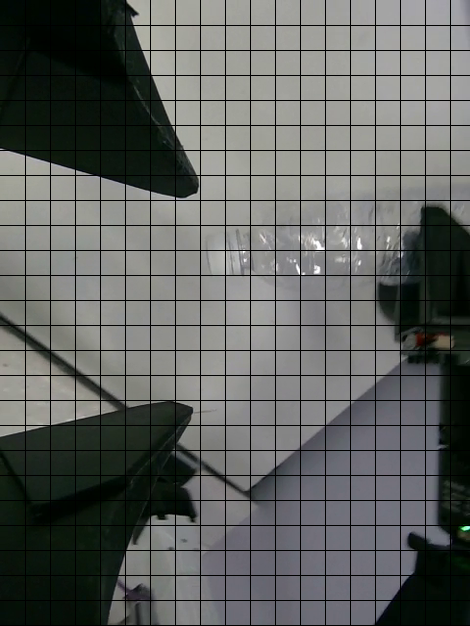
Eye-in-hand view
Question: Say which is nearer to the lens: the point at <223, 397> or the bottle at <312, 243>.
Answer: bottle at <312, 243>

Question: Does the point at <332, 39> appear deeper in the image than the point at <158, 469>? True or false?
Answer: True

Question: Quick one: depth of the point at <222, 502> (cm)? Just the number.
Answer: 73.0

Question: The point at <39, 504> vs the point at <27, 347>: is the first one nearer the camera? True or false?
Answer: True

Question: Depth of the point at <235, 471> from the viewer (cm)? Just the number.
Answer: 72.0

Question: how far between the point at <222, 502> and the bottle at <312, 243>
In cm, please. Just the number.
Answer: 63.6

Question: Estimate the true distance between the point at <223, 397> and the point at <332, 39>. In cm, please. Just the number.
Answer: 51.3

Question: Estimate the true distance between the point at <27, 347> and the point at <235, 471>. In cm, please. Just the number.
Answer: 43.9

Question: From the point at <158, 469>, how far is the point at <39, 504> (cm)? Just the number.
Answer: 3.9

